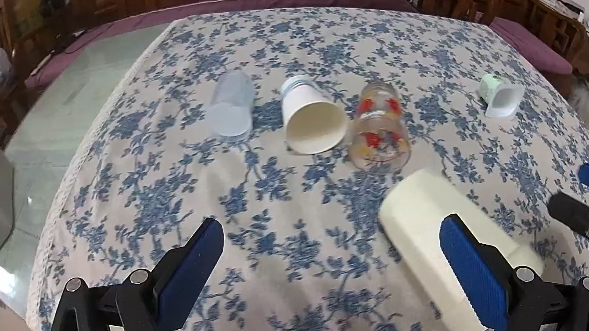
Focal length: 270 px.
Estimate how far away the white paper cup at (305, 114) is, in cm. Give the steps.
Physical size ≈ 6.2 cm
Edges: (282, 121), (340, 105)
Size in the image = √((340 - 282)² + (121 - 105)²) = 60 px
Distance = focal length · physical size / size in the image = 270 · 6.2 / 60 = 27.9 cm
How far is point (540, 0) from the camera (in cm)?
108.3
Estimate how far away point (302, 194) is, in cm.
27.1
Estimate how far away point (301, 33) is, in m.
0.542
